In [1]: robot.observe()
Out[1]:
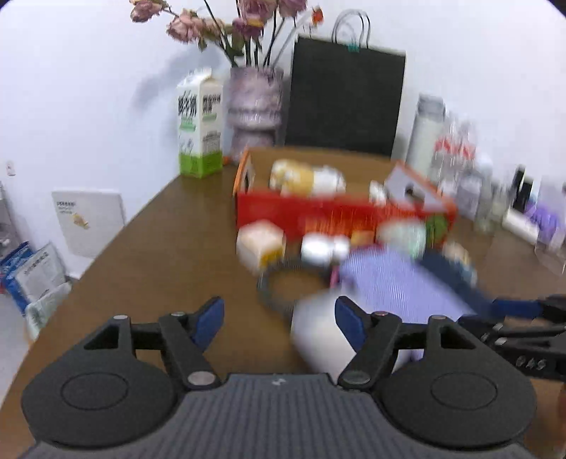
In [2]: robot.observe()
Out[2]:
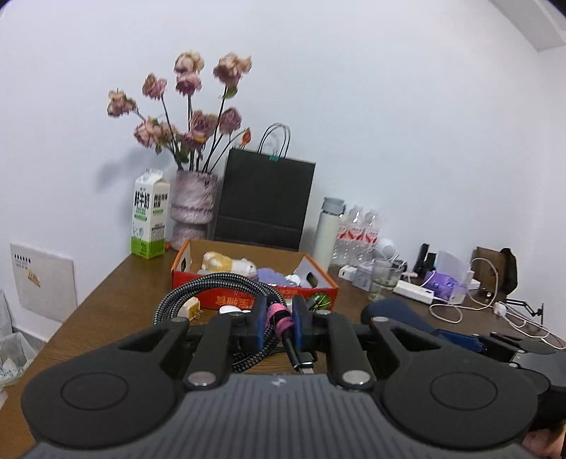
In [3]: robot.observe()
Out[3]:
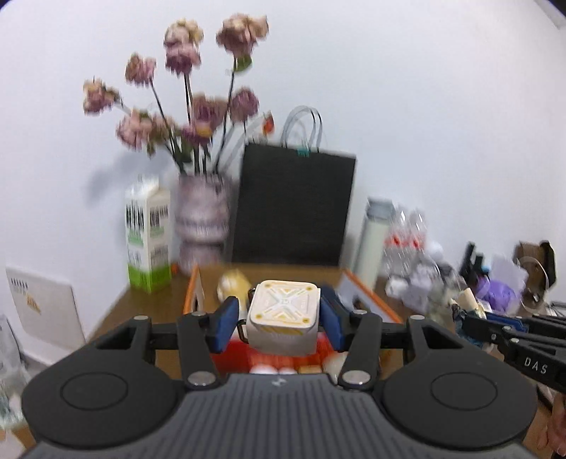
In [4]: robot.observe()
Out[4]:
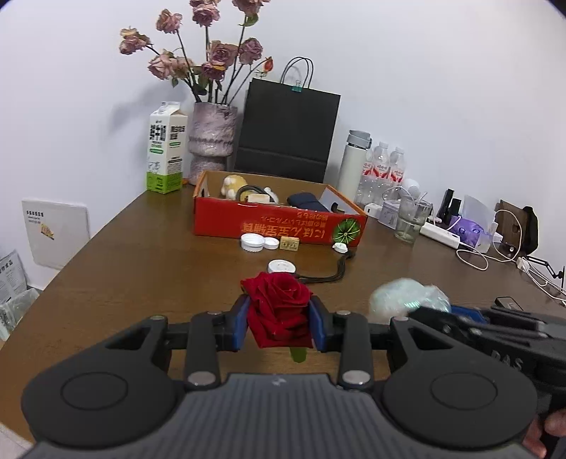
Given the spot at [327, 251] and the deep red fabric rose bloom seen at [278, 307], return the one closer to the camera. The deep red fabric rose bloom seen at [278, 307]
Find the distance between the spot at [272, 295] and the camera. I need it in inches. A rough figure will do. 6 inches
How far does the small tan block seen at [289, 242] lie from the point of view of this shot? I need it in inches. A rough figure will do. 18 inches
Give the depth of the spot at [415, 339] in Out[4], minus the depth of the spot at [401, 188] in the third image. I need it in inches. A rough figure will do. -25 inches
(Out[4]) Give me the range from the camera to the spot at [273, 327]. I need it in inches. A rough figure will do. 5 inches
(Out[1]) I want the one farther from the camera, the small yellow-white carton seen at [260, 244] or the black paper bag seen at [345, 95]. The black paper bag
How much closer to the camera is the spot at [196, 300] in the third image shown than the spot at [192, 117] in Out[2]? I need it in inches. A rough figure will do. 5 inches
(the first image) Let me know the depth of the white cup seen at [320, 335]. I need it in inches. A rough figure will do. 7 inches
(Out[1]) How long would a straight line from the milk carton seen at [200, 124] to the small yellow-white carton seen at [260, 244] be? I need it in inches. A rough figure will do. 13 inches
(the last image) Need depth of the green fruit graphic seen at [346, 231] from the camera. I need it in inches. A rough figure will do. 20 inches
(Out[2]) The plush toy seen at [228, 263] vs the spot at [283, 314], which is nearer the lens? The spot at [283, 314]
